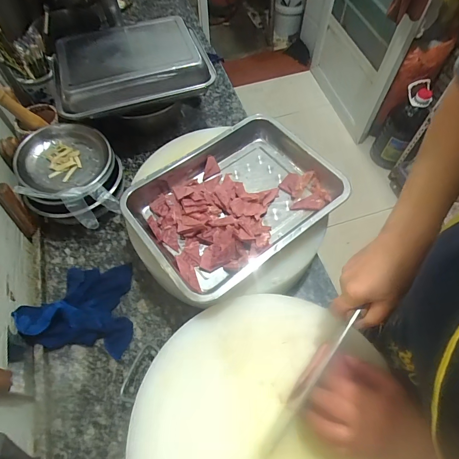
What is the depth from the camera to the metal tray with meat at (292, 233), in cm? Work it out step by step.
Edge pixels: (146, 269), (336, 169)
Actual size parallel to the image plane ≈ 38.4 cm
Size in pixels = √((336 − 146)² + (269 − 169)²) = 215 px
Focal length ≈ 320 px
Depth = focal length × actual size ÷ size in pixels = 320 × 38.4 ÷ 215 = 57.2 cm
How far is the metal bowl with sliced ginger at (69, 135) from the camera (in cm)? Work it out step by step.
Edge pixels: (13, 170), (111, 147)
Actual size parallel to the image plane ≈ 20.3 cm
Size in pixels = √((111 − 13)² + (170 − 147)²) = 101 px
Depth = focal length × actual size ÷ size in pixels = 320 × 20.3 ÷ 101 = 64.3 cm
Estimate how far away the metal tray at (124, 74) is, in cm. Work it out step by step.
Edge pixels: (54, 84), (206, 52)
Actual size parallel to the image plane ≈ 34.8 cm
Size in pixels = √((206 − 54)² + (84 − 52)²) = 155 px
Depth = focal length × actual size ÷ size in pixels = 320 × 34.8 ÷ 155 = 71.8 cm
